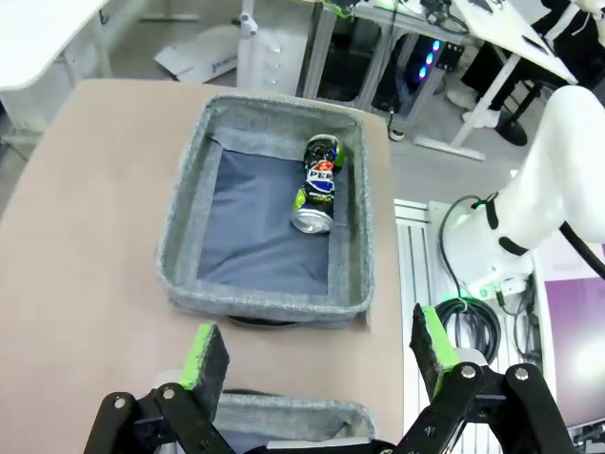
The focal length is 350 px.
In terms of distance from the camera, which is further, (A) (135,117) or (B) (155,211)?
(A) (135,117)

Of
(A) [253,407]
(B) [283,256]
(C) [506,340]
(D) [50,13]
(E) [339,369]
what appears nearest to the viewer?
(A) [253,407]

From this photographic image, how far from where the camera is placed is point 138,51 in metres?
1.791

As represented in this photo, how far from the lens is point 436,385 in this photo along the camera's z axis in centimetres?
10.1

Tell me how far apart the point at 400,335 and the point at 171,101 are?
500 mm

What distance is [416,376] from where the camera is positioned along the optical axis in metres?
0.374

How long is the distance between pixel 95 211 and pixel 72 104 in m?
0.264

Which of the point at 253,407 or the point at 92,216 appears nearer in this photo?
the point at 253,407

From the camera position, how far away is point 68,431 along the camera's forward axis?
0.962ft

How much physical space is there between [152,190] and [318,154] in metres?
0.233

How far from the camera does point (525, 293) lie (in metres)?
0.547

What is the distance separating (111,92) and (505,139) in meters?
1.991

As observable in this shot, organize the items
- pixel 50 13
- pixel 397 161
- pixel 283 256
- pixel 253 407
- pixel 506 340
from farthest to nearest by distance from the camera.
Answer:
pixel 397 161 → pixel 50 13 → pixel 506 340 → pixel 283 256 → pixel 253 407

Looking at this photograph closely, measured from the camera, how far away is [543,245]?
1.807ft

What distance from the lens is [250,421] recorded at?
10.15 inches

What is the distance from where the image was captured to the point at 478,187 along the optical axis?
1.572 metres

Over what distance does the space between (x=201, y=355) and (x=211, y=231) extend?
320mm

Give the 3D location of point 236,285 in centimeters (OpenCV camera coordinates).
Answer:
(-7.7, 6.8, 39.6)

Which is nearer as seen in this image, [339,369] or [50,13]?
[339,369]

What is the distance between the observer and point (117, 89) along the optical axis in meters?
0.537

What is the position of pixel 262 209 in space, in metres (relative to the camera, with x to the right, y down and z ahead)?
(-0.052, -0.023, 0.444)

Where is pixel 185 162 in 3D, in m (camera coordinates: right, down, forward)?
(-0.133, -0.073, 0.373)

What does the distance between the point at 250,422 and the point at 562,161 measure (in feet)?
1.505
